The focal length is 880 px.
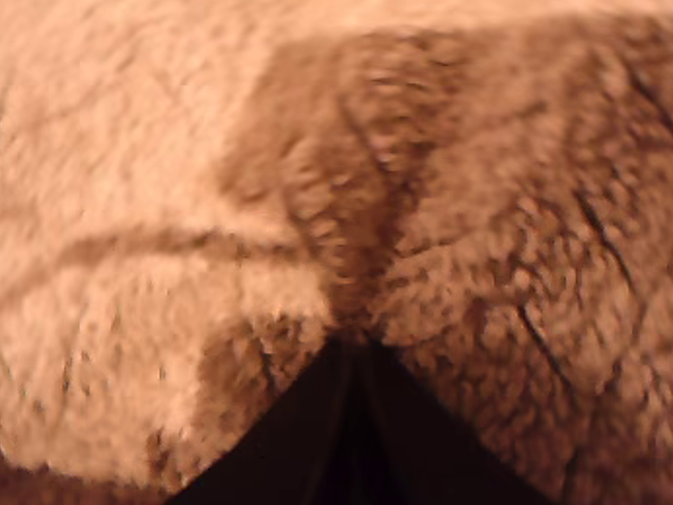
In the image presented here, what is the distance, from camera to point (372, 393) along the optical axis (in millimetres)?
112

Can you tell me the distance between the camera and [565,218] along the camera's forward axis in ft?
0.41

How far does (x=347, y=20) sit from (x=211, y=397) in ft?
0.20

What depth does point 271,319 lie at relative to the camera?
131mm

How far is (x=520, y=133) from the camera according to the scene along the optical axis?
0.12 meters

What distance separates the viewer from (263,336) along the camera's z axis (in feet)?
0.43

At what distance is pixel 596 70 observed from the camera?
0.404ft

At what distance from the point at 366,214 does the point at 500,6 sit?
0.04m

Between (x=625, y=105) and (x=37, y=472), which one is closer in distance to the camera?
(x=625, y=105)

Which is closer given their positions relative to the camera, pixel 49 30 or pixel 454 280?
pixel 454 280

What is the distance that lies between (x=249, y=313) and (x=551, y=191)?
0.155 ft

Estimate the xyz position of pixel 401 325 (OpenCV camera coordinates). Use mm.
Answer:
(9, 10, 126)

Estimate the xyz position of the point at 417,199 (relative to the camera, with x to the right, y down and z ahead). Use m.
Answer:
(0.012, -0.008, 0.127)

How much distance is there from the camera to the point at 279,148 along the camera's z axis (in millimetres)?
135

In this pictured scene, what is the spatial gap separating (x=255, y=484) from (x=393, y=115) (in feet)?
0.20

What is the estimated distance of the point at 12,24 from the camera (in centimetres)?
16.8

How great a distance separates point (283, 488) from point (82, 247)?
0.08m

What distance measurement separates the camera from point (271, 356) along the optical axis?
0.13 meters

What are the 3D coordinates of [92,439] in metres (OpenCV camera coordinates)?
(-0.039, 0.030, 0.145)

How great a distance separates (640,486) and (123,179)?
89 millimetres

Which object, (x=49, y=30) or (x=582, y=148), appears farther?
(x=49, y=30)
